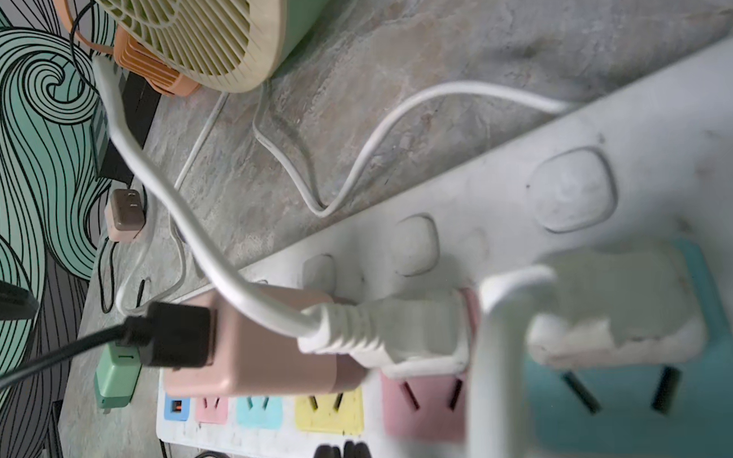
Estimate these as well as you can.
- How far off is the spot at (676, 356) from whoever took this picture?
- 0.071 metres.
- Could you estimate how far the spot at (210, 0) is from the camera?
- 0.170 metres.
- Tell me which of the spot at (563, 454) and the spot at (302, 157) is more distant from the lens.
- The spot at (302, 157).
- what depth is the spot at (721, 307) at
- 0.071 metres.
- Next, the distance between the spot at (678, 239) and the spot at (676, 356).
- 0.021 metres.
